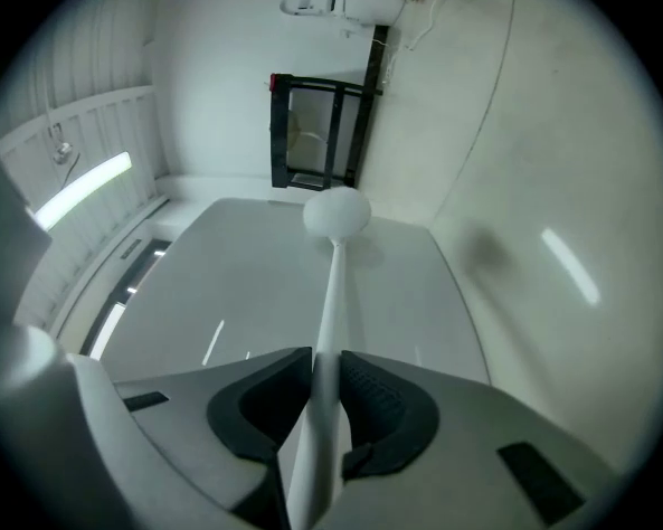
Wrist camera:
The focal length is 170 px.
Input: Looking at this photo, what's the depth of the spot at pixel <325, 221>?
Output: 9.4 inches.
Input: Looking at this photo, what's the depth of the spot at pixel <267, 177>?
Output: 72.2 inches.
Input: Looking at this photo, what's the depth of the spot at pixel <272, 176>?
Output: 57.5 inches.
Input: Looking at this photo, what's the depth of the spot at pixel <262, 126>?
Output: 57.4 inches.
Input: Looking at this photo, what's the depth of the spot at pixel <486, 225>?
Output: 10.2 inches.
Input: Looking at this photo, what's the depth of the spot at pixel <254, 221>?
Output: 13.2 inches.
